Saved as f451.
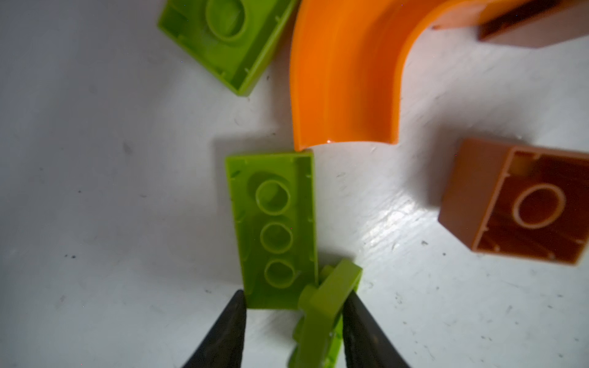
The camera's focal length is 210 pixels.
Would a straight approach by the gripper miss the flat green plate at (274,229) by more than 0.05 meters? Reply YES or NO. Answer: NO
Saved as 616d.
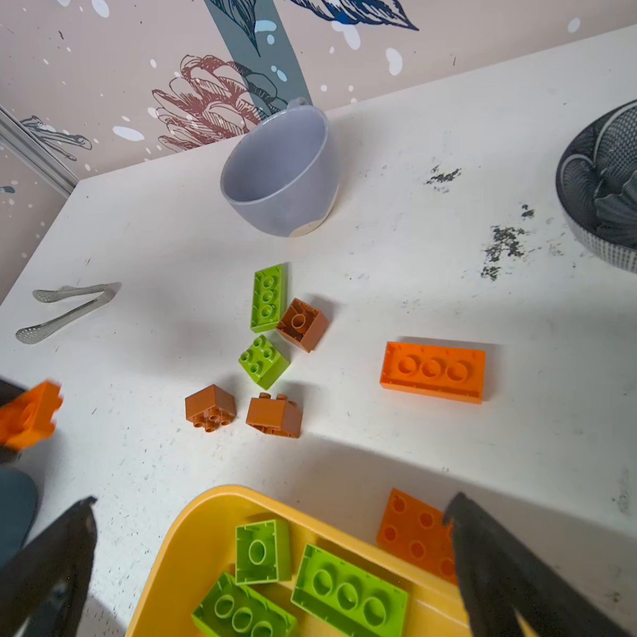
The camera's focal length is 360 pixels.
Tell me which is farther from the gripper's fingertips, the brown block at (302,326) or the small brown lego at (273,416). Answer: brown block
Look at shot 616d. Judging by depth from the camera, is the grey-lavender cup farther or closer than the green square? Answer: farther
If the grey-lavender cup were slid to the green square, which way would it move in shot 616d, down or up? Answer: down
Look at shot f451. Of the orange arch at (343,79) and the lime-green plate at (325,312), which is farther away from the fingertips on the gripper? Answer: orange arch
